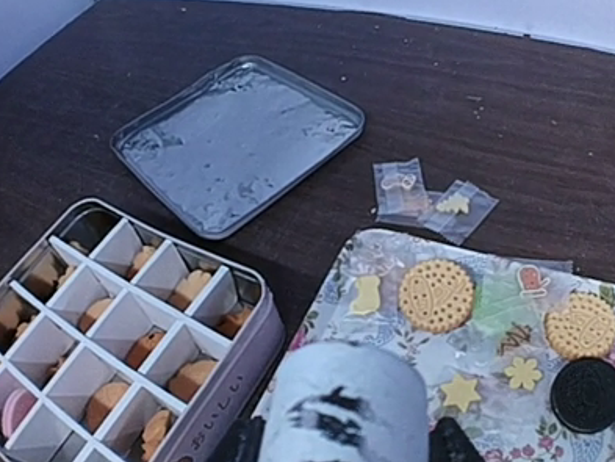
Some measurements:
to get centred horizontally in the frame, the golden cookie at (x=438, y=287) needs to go left.
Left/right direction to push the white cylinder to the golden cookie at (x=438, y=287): right.
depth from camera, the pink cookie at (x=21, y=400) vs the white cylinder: farther
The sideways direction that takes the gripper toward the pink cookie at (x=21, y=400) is left.
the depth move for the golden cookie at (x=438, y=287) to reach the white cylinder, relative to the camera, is closer
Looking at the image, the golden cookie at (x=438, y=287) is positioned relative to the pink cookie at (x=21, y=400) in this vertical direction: up.
